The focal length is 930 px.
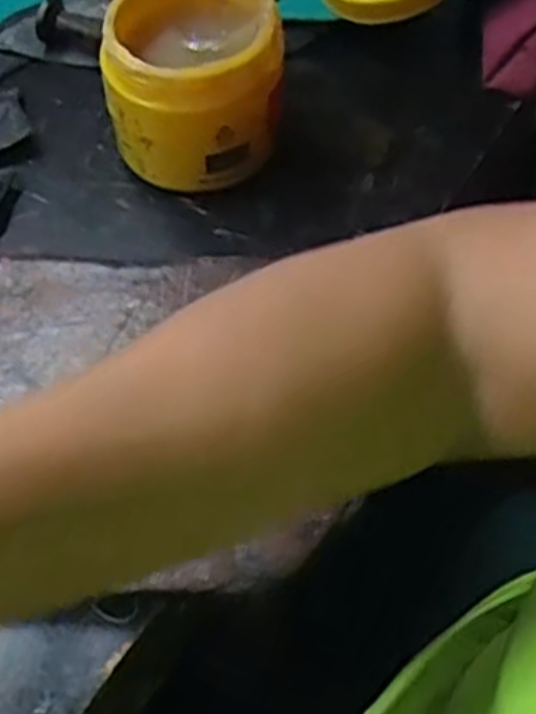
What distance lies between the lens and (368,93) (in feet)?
1.811

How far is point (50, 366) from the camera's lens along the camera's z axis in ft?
1.430

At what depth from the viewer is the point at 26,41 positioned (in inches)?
22.95

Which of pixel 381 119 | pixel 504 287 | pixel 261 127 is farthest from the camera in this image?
pixel 381 119

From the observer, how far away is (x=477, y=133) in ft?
1.771

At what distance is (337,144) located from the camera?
0.527m

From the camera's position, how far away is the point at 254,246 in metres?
0.502

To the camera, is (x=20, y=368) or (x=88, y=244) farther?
(x=88, y=244)

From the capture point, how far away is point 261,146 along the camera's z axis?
19.70 inches

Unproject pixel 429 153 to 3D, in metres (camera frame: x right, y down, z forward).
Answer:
(0.092, -0.117, 0.535)

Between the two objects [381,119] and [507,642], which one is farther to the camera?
[381,119]

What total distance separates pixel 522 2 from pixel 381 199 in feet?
0.447

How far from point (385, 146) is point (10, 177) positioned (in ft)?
0.702

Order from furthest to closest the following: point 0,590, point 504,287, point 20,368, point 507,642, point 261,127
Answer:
point 261,127 > point 20,368 > point 507,642 > point 504,287 > point 0,590

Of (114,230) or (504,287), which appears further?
(114,230)

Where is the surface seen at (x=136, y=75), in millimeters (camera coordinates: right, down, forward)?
(-66, -140, 456)

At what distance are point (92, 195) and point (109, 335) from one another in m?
0.114

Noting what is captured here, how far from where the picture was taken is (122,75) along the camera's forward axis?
1.521 feet

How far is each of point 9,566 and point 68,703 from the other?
0.171 metres

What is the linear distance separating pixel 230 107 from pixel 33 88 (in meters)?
0.171

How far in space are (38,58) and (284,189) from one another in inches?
7.74

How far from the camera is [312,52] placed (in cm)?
57.2

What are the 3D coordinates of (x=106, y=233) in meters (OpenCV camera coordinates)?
(-0.089, -0.068, 0.502)
